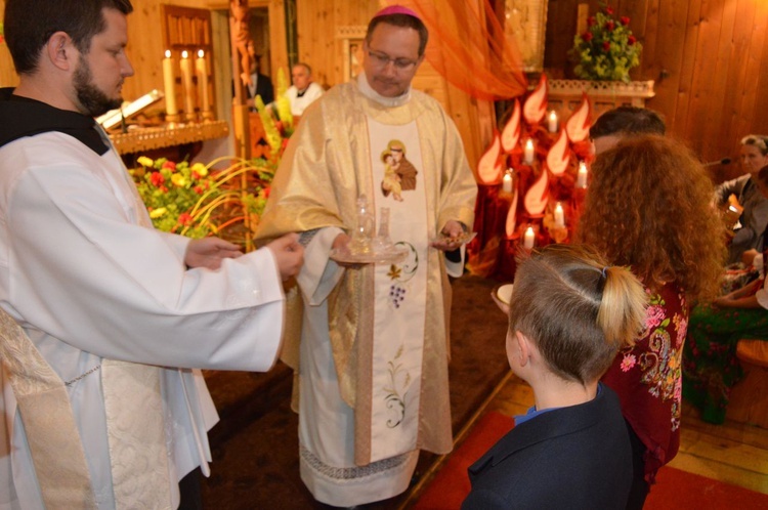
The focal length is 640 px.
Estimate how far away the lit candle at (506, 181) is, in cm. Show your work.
Endpoints: (507, 169), (507, 193)
Real size ≈ 18.9 cm
Apparent size = 193 − 169 = 24 px
Depth = focal length × real size ÷ apparent size = 640 × 18.9 ÷ 24 = 504.0 cm
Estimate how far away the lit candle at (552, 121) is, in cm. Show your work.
Endpoints: (551, 110), (553, 133)
Real size ≈ 19.0 cm
Apparent size = √((553 − 551)² + (133 − 110)²) = 23 px
Depth = focal length × real size ÷ apparent size = 640 × 19.0 ÷ 23 = 528.7 cm
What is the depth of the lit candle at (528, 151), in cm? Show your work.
Endpoints: (529, 138), (528, 165)
Real size ≈ 21.5 cm
Apparent size = √((529 − 528)² + (165 − 138)²) = 27 px
Depth = focal length × real size ÷ apparent size = 640 × 21.5 ÷ 27 = 509.6 cm
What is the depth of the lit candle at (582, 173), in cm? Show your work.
Endpoints: (583, 161), (581, 188)
Real size ≈ 20.4 cm
Apparent size = √((583 − 581)² + (188 − 161)²) = 27 px
Depth = focal length × real size ÷ apparent size = 640 × 20.4 ÷ 27 = 483.6 cm
